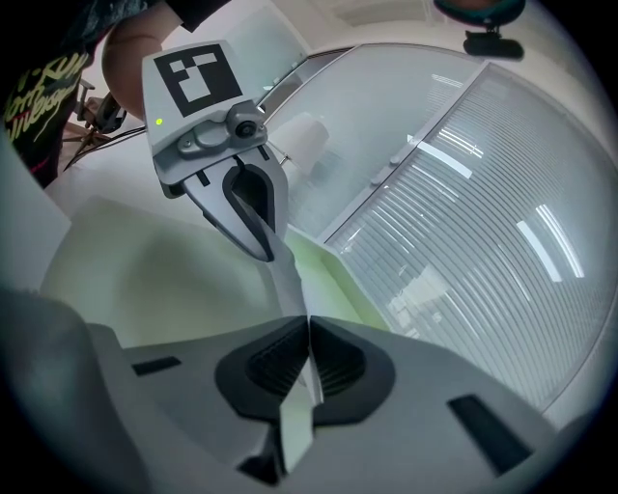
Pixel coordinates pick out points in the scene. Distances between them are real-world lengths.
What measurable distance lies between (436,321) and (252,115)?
1.613ft

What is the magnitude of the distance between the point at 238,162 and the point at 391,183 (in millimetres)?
403

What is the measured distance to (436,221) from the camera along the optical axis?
0.971 feet

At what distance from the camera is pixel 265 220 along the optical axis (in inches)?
5.60

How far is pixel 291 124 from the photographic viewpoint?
363 millimetres

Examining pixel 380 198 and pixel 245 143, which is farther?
pixel 380 198

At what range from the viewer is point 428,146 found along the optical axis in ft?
1.01

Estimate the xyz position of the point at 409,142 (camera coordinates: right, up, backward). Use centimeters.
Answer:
(30.6, 31.2, -33.4)

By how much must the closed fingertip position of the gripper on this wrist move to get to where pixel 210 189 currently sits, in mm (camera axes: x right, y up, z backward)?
(-66, 95, 14)

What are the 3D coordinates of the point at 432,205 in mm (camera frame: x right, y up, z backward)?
(319, 102, -304)

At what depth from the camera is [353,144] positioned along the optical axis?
445 millimetres

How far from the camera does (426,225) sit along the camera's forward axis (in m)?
0.31

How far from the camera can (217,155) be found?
0.09 metres

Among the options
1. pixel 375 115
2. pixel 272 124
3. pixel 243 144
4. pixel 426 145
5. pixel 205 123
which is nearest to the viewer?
pixel 205 123

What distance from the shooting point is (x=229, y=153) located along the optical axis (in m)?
0.10

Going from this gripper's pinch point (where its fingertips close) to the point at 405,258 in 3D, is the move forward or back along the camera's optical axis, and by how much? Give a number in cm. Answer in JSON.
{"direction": "forward", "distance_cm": 22.8}

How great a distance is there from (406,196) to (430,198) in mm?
65

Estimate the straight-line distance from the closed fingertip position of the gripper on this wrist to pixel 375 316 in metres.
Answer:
0.27

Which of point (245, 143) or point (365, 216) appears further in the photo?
point (365, 216)

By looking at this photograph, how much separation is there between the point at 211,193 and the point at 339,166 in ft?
1.56

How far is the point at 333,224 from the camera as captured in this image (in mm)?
441

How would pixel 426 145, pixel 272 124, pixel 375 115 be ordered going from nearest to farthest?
pixel 426 145 → pixel 375 115 → pixel 272 124

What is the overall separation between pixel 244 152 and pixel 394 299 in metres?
0.42

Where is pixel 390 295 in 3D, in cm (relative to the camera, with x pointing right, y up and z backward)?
(21.5, -13.2, -34.3)

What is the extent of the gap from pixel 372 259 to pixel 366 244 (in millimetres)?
44

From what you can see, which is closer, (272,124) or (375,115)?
(375,115)

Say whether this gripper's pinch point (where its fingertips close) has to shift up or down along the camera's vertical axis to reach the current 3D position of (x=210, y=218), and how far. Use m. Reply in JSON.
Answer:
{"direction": "up", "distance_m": 0.074}
